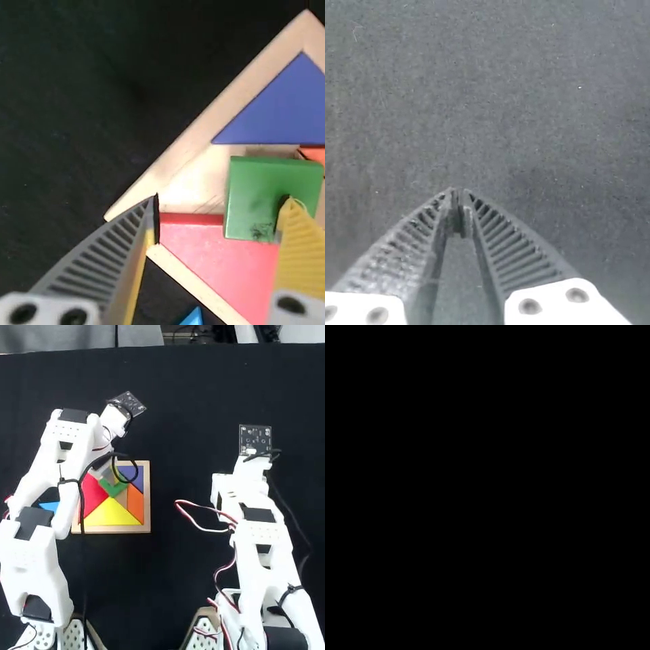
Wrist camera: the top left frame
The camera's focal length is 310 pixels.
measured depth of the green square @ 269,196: 123 mm
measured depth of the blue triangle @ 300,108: 117 mm
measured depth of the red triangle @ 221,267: 147 mm
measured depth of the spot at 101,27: 122 mm
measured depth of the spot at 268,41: 115 mm
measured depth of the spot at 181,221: 142 mm
